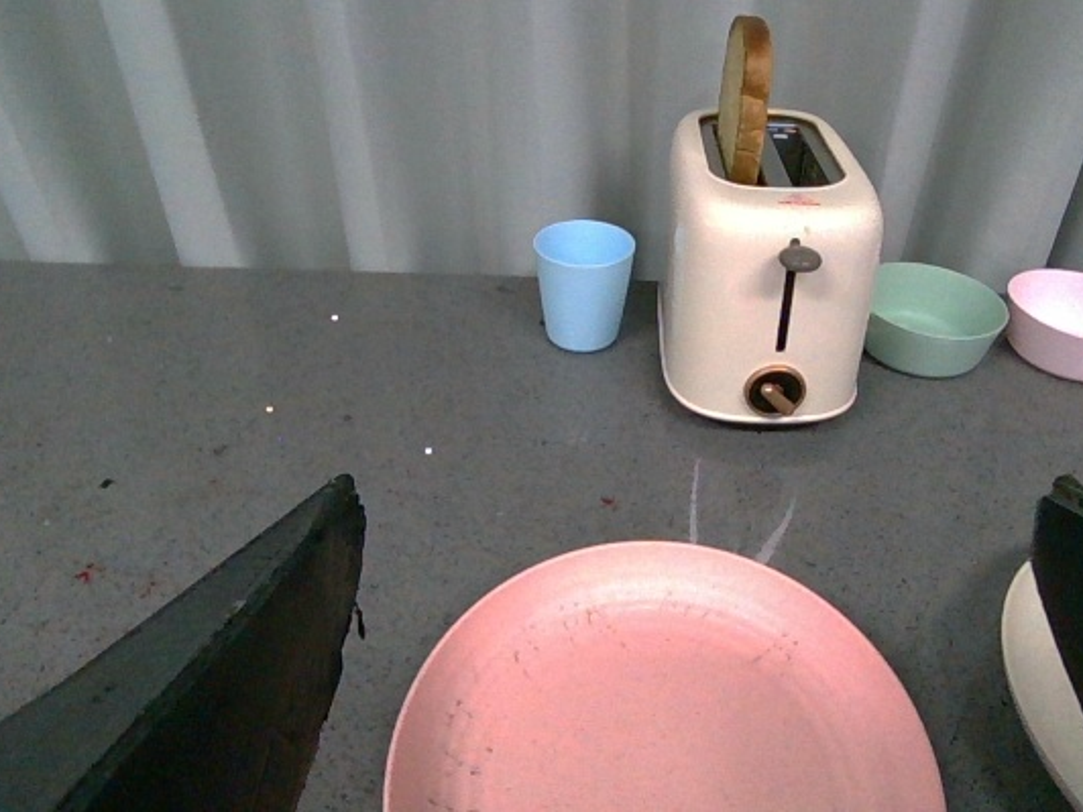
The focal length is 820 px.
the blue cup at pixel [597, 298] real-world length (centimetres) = 10.3
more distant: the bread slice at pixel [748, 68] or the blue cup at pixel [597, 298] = blue cup
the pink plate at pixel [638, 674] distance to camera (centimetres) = 39.6
